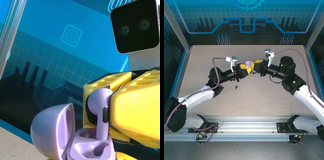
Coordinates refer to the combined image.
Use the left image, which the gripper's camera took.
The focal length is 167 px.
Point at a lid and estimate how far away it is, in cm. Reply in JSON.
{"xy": [52, 132], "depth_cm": 6.5}
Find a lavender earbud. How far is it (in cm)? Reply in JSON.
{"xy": [101, 111], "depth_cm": 8.3}
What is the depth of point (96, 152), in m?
0.074
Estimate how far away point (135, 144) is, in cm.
14.5
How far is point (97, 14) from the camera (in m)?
0.652
